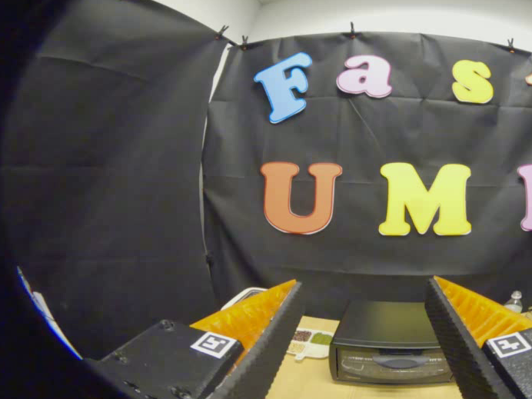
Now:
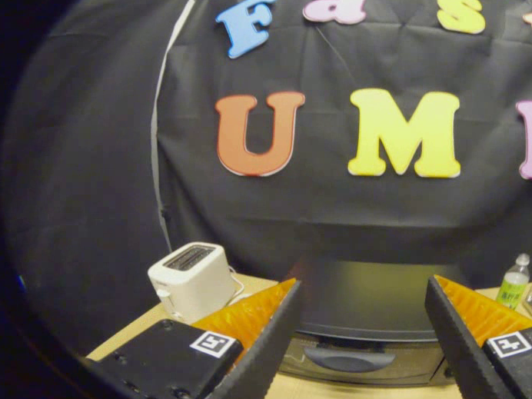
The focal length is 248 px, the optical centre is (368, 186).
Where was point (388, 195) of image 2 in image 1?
[412, 251]
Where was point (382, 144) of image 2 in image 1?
[407, 210]
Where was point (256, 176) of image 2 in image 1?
[299, 234]
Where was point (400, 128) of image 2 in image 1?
[422, 196]
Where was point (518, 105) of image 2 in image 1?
[519, 169]
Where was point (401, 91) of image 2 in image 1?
[422, 164]
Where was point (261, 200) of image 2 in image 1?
[304, 254]
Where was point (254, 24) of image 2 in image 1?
[291, 89]
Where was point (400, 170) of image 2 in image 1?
[421, 230]
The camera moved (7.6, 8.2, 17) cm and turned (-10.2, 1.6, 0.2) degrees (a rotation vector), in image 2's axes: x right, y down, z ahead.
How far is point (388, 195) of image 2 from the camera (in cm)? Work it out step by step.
Match in image 1: (412, 251)
Lens distortion: too large to triangulate
Estimated depth ≈ 73.3 cm
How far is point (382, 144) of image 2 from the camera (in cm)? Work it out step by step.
Match in image 1: (407, 210)
Lens distortion: too large to triangulate
Estimated depth ≈ 72.7 cm
